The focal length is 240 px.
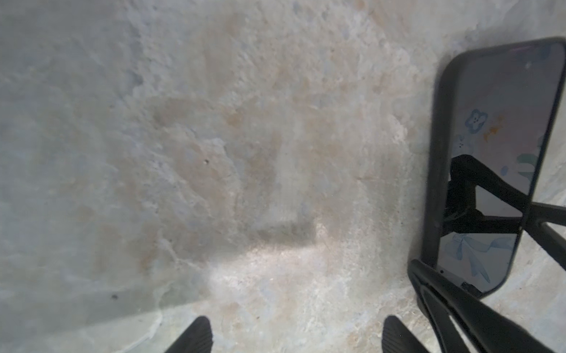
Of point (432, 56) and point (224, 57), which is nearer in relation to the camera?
point (224, 57)

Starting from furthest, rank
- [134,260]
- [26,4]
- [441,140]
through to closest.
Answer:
[441,140] > [134,260] > [26,4]

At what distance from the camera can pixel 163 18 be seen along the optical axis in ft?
0.253

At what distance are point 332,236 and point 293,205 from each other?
1.08 inches

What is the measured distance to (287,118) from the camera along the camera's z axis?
9.6 centimetres

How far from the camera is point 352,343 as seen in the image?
5.71 inches

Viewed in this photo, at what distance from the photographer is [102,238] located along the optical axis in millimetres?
89

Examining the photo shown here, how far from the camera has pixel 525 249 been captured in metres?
0.175

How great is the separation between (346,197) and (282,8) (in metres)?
0.076

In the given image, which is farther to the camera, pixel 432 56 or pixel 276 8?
pixel 432 56

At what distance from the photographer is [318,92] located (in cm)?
9.6

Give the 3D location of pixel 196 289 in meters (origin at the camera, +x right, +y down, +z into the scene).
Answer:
(-0.037, 0.046, 0.104)

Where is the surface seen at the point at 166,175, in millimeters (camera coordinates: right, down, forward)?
(-41, 0, 89)

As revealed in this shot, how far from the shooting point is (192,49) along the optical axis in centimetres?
8.1

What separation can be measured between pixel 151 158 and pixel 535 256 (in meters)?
0.276

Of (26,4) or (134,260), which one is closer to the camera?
(26,4)

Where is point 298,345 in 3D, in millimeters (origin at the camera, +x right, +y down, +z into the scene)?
(9, 90, 132)

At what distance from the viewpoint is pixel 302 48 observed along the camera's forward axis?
3.55 inches

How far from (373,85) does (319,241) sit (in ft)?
0.231

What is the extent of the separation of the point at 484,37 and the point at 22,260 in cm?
20.1

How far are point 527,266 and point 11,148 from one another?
309 mm

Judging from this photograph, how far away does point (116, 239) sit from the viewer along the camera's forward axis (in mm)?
90

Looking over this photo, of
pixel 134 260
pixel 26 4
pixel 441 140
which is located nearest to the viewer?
pixel 26 4
